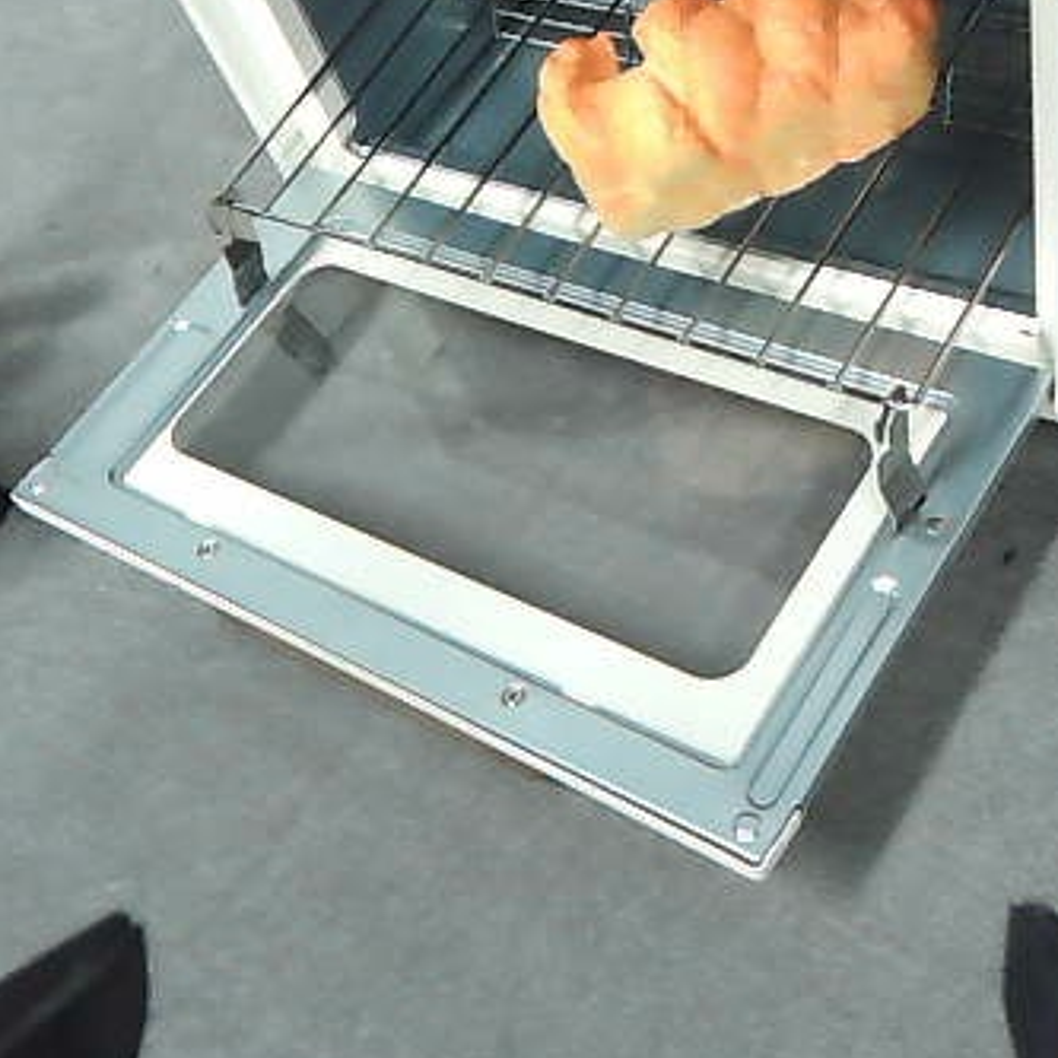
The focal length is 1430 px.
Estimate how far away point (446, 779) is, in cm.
42.6
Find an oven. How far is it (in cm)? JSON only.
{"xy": [621, 503], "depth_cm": 46.3}
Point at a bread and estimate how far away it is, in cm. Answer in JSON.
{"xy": [776, 77], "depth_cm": 37.1}
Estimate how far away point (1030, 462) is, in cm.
42.9
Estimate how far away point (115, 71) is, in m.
0.67
